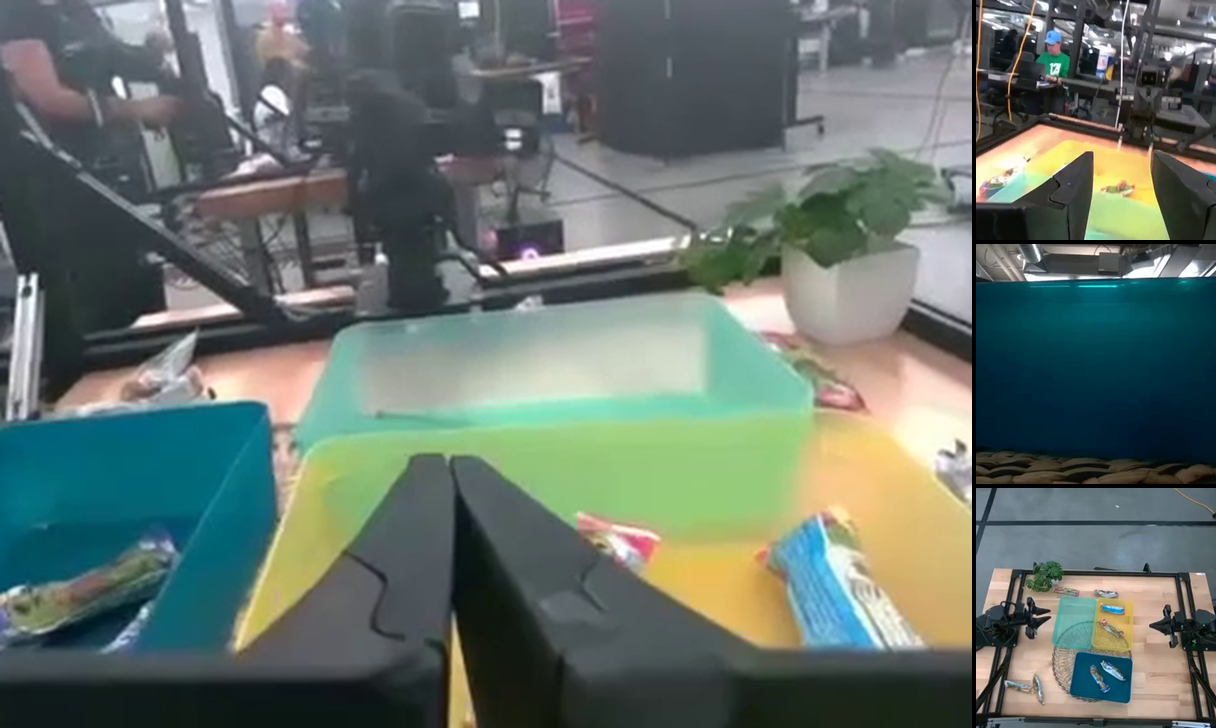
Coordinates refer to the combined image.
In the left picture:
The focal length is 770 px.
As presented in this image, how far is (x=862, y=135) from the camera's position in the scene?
4.12 meters

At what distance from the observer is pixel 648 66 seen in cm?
439.0

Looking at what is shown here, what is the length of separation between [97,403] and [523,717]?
0.66 meters

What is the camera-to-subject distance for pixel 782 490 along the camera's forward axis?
374 millimetres

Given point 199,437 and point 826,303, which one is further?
point 826,303

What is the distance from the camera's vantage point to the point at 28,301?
680 mm

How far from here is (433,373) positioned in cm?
55.8

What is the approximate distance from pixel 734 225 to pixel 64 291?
1.993 feet

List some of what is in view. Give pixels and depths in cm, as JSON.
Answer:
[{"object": "table", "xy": [252, 377], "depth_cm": 67.4}]

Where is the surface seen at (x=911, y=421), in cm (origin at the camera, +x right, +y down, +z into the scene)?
(24.9, 3.5, 48.6)

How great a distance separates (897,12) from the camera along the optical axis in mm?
4336

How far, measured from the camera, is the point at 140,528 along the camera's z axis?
1.419ft

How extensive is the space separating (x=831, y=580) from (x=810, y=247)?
316 millimetres

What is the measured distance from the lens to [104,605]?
13.67 inches

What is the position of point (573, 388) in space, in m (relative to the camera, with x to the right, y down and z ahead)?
(0.060, 0.018, 0.556)

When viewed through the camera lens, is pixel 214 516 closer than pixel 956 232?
Yes

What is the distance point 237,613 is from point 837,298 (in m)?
0.46

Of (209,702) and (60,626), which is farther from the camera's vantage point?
(60,626)
